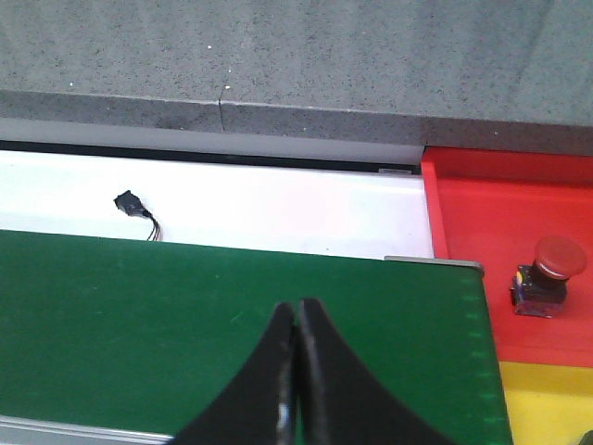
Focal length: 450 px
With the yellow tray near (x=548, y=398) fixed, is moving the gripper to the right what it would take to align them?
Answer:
yes
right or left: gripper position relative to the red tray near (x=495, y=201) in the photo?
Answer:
left
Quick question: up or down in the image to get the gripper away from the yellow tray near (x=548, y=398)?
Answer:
up
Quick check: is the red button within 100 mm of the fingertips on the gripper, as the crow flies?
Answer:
no
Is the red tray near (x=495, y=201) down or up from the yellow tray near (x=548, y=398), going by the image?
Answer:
up
